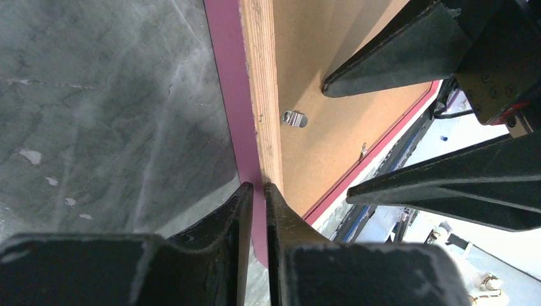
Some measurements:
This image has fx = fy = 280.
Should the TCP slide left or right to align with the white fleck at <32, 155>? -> Aligning the TCP with the white fleck at <32, 155> requires a shift to the left.
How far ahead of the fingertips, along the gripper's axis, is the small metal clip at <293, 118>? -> Measured along the approach axis, the fingertips are short of the small metal clip at <293, 118> by 3.4 centimeters.
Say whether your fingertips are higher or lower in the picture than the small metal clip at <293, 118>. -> The fingertips are lower in the picture.
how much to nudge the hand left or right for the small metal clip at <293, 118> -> Measured left/right from the fingertips, the small metal clip at <293, 118> sits 1.9 centimeters right.
